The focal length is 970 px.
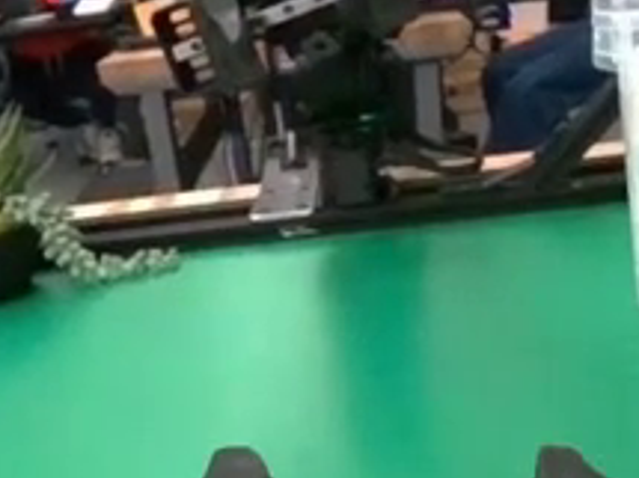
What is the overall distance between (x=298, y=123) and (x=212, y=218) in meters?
0.13

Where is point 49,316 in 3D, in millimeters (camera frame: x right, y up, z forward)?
(-194, -56, 687)

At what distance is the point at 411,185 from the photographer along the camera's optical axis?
795mm

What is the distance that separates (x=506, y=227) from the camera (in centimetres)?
74.0

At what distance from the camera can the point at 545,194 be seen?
2.563ft

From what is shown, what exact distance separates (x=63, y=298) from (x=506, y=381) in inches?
14.19

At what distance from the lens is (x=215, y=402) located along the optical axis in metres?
0.52

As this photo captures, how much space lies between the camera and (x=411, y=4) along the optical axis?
56.2cm

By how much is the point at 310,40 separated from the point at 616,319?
9.68 inches

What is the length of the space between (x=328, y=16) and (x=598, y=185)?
0.31 metres

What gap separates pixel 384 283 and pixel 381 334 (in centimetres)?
8.0

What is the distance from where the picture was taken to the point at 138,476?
456 mm

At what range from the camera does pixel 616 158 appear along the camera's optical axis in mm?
799

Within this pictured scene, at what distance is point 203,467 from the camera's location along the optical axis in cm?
45.9

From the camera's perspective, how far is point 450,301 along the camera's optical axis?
61.6 cm

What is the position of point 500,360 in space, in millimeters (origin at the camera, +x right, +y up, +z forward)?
(100, -68, 529)

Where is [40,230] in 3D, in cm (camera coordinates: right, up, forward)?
(-21.4, 0.6, 74.0)

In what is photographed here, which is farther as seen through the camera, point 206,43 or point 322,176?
point 322,176

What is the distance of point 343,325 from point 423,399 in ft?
0.38
